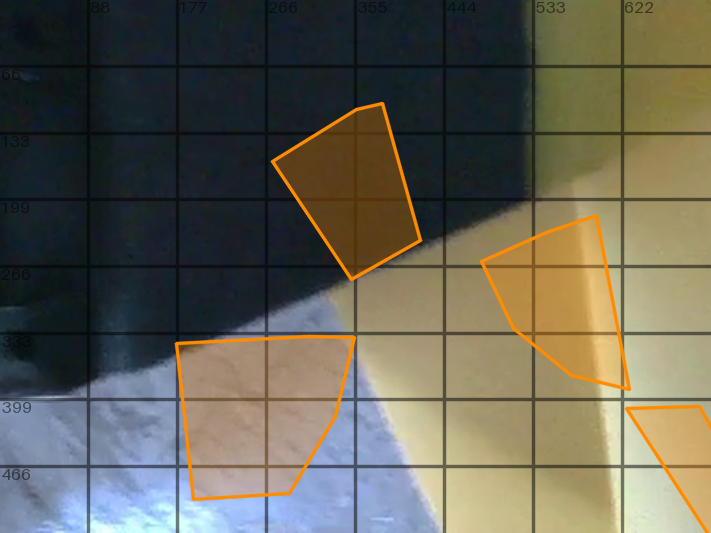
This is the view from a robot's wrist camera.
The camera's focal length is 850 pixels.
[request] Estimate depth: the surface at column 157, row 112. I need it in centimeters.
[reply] 5.9 centimetres
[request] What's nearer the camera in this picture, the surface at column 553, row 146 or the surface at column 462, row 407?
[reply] The surface at column 553, row 146
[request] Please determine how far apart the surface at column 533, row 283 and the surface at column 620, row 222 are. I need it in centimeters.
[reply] 1.4 centimetres
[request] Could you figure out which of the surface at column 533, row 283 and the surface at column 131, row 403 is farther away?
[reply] The surface at column 131, row 403
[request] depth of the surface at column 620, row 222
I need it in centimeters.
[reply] 10.1 centimetres
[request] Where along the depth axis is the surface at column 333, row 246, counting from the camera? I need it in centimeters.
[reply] 6.2 centimetres
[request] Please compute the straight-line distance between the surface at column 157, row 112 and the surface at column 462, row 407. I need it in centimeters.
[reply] 7.5 centimetres
